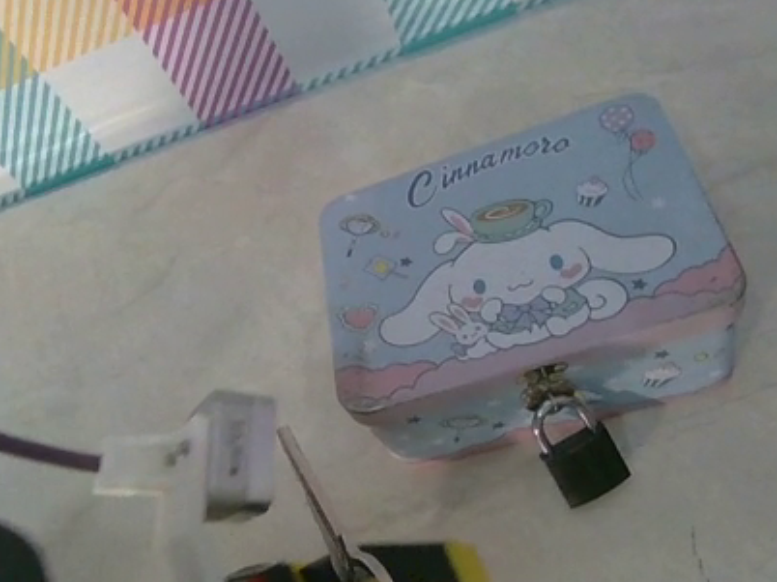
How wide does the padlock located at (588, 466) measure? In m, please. I'd say 0.030 m.
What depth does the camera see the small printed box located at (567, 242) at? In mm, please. Approximately 333 mm.
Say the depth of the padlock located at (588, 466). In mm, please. Approximately 337 mm.
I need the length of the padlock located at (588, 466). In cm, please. Looks like 5.1 cm.
